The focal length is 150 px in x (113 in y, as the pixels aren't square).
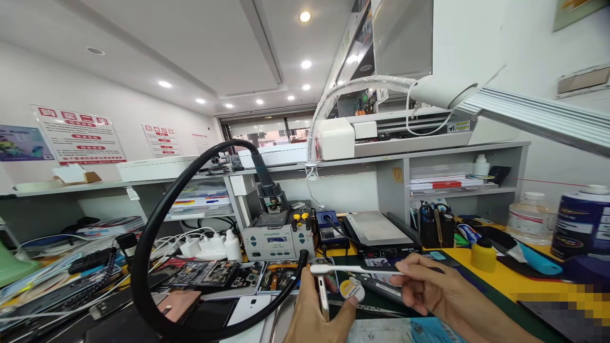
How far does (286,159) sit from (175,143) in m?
3.584

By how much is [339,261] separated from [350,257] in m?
0.034

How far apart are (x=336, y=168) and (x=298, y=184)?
200mm

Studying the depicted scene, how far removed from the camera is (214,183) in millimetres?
508

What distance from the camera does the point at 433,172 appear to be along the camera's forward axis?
0.464m

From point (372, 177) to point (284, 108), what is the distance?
152.13 inches

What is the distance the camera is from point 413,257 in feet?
0.806

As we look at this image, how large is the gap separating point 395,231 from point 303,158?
39.7 centimetres

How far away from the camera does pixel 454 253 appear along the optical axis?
1.337 feet

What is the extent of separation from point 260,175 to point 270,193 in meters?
0.080

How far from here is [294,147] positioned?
456mm

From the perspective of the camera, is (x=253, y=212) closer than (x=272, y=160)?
No

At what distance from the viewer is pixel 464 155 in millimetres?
507

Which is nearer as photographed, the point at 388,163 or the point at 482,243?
the point at 482,243

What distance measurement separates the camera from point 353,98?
180.8 cm

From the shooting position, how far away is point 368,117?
1.439ft

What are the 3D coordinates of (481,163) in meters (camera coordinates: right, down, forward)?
(0.586, -0.033, 0.500)

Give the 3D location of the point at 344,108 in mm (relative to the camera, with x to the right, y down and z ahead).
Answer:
(562, -1102, 2025)

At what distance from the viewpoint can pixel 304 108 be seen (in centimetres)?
409.8

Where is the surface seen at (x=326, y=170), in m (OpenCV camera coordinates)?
(0.102, -0.006, 0.643)
